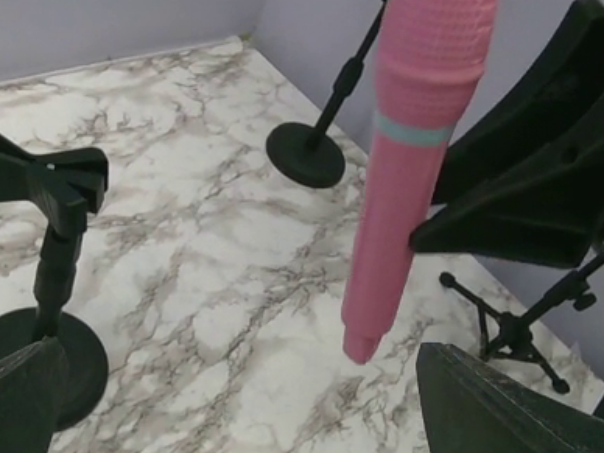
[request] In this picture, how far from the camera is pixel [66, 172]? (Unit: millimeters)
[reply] 328 millimeters
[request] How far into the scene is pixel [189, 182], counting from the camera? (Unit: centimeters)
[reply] 69.5 centimeters
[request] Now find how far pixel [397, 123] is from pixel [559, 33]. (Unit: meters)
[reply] 0.087 meters
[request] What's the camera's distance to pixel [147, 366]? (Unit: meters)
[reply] 0.517 meters
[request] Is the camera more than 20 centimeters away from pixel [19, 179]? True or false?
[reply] true
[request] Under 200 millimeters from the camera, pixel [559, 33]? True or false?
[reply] false
